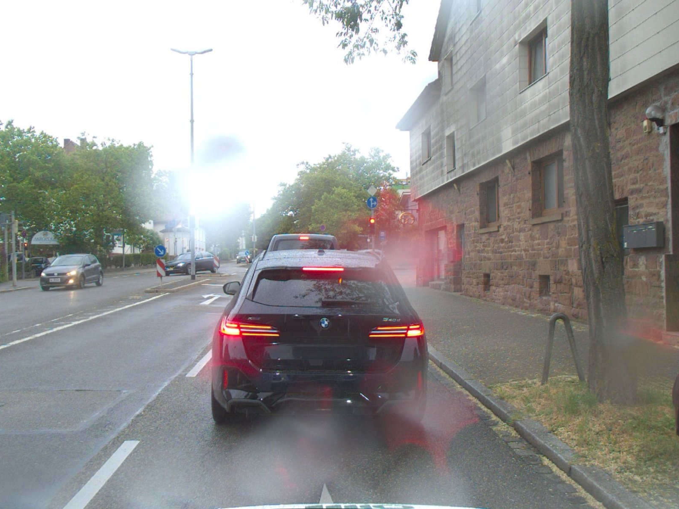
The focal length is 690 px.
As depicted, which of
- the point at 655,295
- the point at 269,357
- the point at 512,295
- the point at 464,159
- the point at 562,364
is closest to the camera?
the point at 269,357

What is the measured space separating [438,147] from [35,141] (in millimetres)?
45521

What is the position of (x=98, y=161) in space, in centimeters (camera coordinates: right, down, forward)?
(-2016, -744, 5693)

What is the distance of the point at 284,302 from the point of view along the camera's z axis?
17.3ft

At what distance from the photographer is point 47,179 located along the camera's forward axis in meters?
57.5

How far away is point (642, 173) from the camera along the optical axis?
10.8 meters

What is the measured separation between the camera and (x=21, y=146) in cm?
5346

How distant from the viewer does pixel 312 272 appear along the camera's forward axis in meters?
5.32

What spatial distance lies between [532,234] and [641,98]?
5.00 meters

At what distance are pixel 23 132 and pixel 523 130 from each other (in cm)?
5010

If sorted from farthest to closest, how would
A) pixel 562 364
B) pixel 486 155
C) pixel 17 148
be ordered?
pixel 17 148 > pixel 486 155 > pixel 562 364

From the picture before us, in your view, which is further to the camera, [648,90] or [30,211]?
[30,211]

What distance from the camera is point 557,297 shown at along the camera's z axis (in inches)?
547

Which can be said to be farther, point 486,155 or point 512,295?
point 486,155

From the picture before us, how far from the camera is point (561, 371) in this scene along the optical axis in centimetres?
787

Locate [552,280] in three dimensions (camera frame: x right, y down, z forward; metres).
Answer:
(4.50, 0.53, 14.61)

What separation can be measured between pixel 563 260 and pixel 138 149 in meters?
51.1

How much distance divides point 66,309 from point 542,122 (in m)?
12.4

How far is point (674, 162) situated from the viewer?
992 centimetres

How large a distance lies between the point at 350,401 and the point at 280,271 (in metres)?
1.09

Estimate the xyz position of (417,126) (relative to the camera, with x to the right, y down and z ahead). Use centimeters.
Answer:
(299, -466, 2622)

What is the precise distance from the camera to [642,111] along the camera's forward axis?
10802 mm

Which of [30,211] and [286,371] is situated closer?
[286,371]
